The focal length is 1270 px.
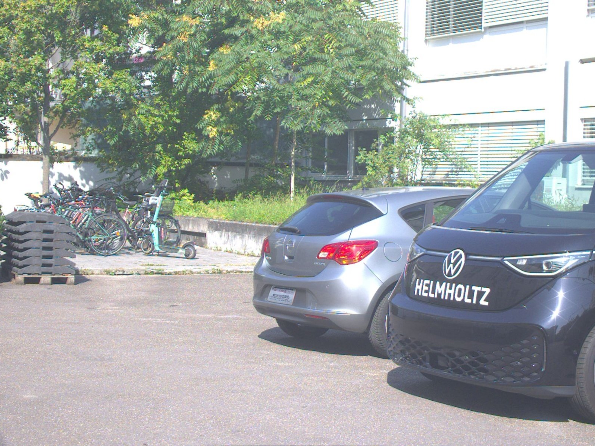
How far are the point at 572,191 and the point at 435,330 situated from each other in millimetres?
1335

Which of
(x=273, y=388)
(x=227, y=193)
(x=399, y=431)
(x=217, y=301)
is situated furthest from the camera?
(x=227, y=193)

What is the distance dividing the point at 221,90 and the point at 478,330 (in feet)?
58.5

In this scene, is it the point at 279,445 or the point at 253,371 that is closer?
the point at 279,445

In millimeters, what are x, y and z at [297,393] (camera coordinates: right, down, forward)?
(-2, 1200, 9047)

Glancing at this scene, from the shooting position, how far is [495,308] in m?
8.29

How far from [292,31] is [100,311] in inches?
458

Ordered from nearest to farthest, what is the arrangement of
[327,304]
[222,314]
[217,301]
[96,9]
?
[327,304] < [222,314] < [217,301] < [96,9]

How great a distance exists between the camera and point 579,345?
787 cm

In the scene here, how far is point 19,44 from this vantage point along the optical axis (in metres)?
25.3

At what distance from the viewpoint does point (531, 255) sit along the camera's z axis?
8230 millimetres

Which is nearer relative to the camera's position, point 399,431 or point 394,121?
point 399,431

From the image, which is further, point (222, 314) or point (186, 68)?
point (186, 68)

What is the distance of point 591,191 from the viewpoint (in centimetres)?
866

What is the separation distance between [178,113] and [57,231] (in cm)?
925

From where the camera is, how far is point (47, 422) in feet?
25.1

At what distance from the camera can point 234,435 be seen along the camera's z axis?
7547 mm

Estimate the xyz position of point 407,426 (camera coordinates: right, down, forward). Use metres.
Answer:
(0.70, 1.28, 8.09)

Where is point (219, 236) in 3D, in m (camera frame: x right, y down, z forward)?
(-1.49, 0.25, 24.44)

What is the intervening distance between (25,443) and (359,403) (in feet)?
8.67

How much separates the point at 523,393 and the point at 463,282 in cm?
89

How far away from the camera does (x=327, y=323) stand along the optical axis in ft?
35.4

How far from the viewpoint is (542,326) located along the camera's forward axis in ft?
26.0
